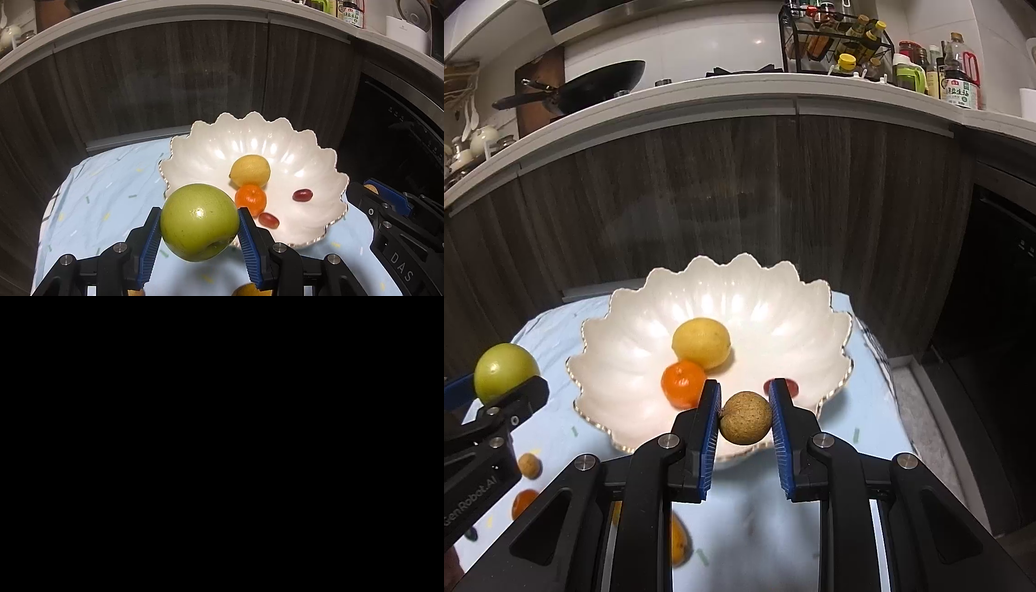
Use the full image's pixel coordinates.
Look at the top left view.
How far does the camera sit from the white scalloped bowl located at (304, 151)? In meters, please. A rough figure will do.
Roughly 0.32 m from the viewpoint.
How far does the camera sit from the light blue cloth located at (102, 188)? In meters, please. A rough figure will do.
Roughly 0.32 m from the viewpoint.
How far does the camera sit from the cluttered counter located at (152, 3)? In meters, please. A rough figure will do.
Roughly 0.31 m from the viewpoint.
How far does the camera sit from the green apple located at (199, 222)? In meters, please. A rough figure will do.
Roughly 0.09 m from the viewpoint.
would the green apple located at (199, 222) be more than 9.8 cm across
No.
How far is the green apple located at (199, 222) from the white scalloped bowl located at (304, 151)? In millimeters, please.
Around 302 mm.
